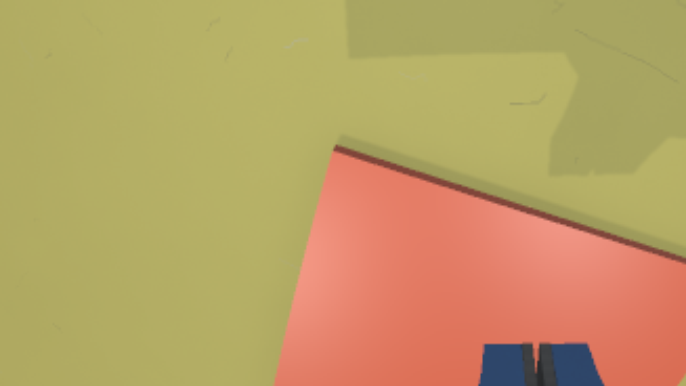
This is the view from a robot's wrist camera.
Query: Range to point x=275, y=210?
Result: 13.3 cm.
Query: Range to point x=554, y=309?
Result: 12.8 cm.
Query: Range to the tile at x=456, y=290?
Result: 13.0 cm.
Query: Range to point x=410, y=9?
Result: 10.8 cm.
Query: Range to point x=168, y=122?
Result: 12.8 cm.
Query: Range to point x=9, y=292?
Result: 16.3 cm.
